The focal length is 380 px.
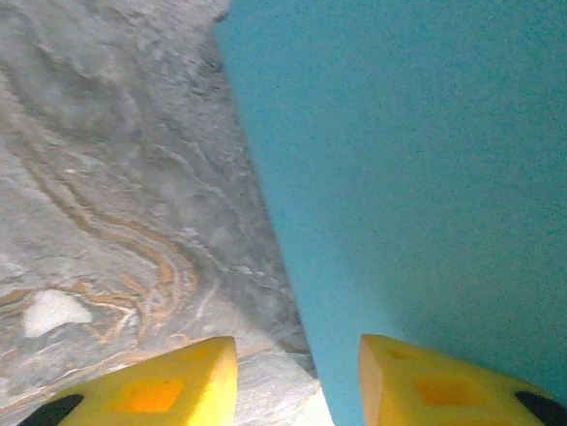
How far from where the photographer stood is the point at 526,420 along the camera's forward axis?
5.4 centimetres

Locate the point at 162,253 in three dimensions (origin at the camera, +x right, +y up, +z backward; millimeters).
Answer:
(-50, -16, -156)

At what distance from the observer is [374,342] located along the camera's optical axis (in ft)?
0.27

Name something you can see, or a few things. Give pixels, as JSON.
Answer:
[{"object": "teal outer wall", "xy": [432, 155]}]

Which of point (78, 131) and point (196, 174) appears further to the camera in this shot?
point (196, 174)

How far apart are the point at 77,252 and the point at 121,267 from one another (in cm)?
1.7

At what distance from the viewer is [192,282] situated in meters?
0.17

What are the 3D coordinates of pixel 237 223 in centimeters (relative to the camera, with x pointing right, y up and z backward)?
(-2.0, -0.5, -16.9)

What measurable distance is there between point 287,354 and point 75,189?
0.13m

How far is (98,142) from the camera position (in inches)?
5.29

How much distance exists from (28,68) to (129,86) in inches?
1.17

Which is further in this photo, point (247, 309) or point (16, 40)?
point (247, 309)

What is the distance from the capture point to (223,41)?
141mm

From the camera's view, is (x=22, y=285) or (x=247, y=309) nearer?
(x=22, y=285)

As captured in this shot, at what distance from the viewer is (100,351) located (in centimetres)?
15.4

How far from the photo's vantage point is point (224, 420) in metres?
0.08

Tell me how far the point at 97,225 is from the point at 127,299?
0.110ft

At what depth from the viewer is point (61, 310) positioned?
5.62 inches
